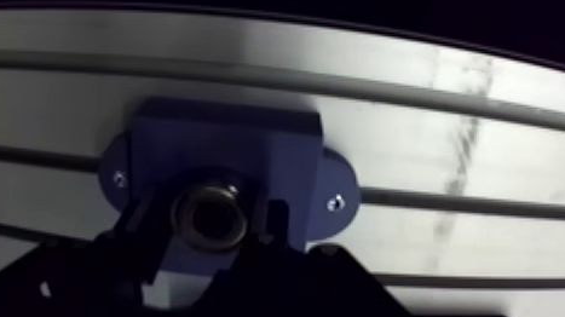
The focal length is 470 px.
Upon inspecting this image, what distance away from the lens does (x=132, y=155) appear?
179 mm

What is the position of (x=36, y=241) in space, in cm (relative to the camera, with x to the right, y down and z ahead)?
(-13.9, 4.7, 23.3)

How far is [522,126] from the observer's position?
19.5 centimetres

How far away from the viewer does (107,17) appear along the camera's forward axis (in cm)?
17.9

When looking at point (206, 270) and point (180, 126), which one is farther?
point (206, 270)

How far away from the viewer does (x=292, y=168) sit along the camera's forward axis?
179mm

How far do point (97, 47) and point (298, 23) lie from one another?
0.086m

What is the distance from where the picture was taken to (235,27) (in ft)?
0.591

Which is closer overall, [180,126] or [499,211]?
[180,126]

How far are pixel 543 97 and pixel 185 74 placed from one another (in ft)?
0.530

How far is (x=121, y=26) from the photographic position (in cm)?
18.0

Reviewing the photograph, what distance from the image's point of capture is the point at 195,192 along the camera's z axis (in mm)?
175

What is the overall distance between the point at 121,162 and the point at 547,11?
0.206m

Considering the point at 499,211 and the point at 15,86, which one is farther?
the point at 499,211

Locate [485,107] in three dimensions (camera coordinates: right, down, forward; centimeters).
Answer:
(9.2, -2.3, 19.6)

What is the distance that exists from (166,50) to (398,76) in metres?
0.097

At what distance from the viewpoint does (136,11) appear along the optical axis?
178 millimetres

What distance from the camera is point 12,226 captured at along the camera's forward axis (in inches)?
9.17

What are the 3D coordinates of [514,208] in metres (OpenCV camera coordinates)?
(0.120, 0.026, 0.218)

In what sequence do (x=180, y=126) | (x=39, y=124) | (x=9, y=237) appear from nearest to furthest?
(x=180, y=126)
(x=39, y=124)
(x=9, y=237)

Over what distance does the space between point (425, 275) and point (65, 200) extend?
0.191m

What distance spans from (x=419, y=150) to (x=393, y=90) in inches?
1.18

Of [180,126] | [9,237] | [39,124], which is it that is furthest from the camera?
[9,237]
